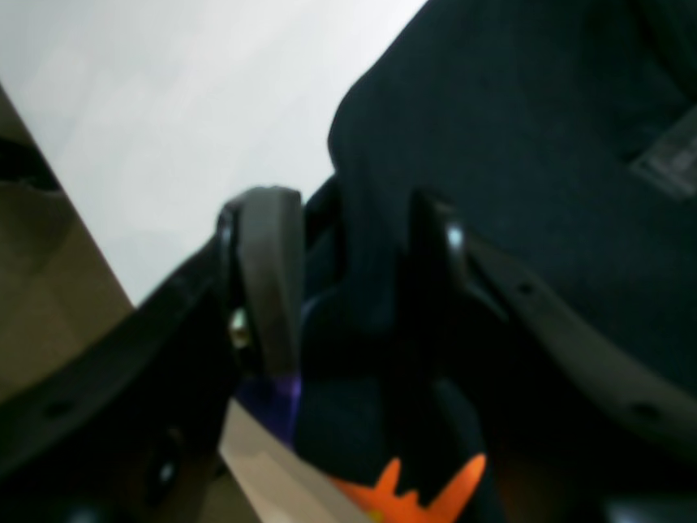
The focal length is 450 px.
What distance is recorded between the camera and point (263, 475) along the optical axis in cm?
19.2

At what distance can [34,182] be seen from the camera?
3.436 feet

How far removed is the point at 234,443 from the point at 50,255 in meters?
1.043

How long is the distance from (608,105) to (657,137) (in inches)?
0.94

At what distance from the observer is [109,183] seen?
0.683ft

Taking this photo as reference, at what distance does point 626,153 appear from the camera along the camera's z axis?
18.6cm

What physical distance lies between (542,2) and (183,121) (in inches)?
6.78

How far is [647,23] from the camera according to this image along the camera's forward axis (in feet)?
0.611

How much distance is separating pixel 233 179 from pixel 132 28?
9.3 centimetres

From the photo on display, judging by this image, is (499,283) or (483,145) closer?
(499,283)

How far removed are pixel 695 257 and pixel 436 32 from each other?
0.468 ft

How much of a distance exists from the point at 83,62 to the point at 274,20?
96mm

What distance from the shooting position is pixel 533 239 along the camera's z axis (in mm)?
167

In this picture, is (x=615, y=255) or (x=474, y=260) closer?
(x=474, y=260)

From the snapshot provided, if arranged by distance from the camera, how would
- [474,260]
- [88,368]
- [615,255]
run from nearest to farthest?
[88,368] → [474,260] → [615,255]

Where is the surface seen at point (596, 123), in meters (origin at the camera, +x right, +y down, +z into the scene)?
(0.107, -0.060, 0.189)

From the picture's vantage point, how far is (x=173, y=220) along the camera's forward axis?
7.97 inches

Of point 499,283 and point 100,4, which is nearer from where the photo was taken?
point 499,283

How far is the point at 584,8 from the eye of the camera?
0.193 meters

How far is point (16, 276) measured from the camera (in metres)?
1.022

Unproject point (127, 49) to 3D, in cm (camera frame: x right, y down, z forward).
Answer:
(-10.6, -10.2, 21.3)

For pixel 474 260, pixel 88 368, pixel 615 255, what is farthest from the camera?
pixel 615 255

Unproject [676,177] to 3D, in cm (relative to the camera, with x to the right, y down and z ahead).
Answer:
(13.6, -3.5, 18.1)
